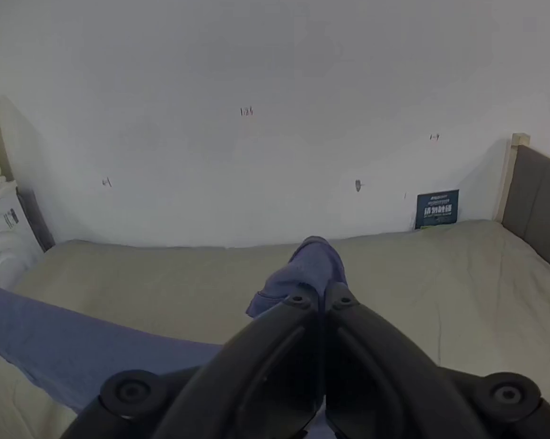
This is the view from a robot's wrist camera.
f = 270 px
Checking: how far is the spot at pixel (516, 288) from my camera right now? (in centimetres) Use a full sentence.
The scene depth at the spot at pixel (516, 288) is 51.9 cm.
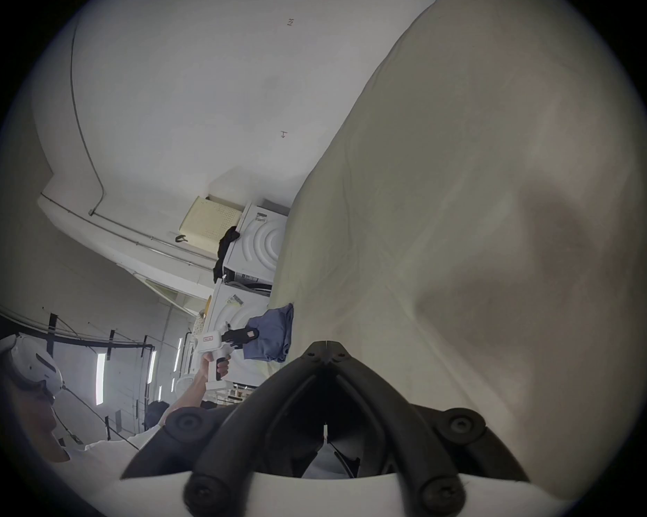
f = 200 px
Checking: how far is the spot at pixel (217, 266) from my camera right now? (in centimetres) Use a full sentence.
The scene depth at the spot at pixel (217, 266) is 139.2 cm.
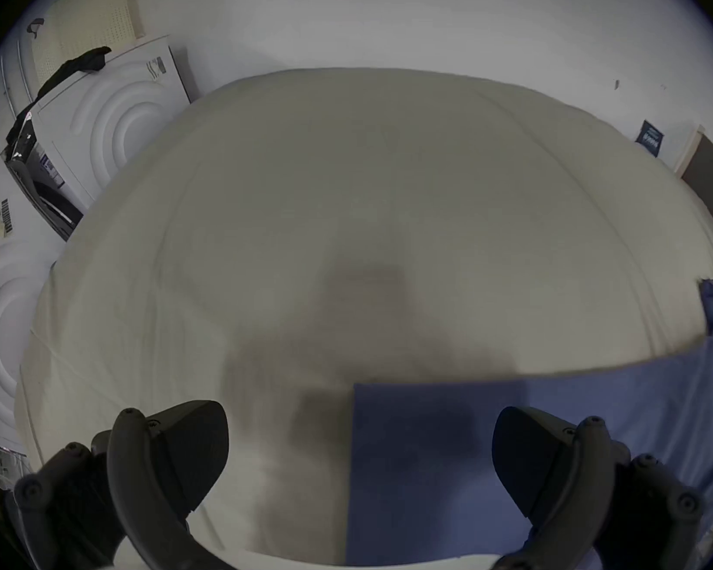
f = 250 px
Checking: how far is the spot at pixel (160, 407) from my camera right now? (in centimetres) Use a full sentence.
The scene depth at the spot at pixel (160, 407) is 11.4 cm.
